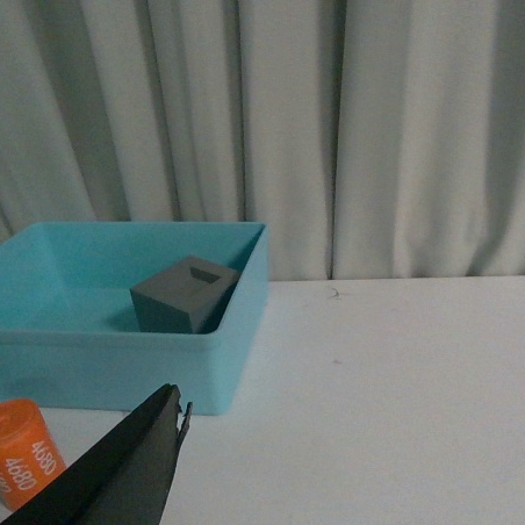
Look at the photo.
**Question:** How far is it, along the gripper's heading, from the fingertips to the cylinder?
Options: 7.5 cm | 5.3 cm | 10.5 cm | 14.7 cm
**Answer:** 14.7 cm

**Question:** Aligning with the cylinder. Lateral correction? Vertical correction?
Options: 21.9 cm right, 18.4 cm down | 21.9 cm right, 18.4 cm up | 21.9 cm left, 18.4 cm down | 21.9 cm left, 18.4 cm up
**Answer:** 21.9 cm left, 18.4 cm down

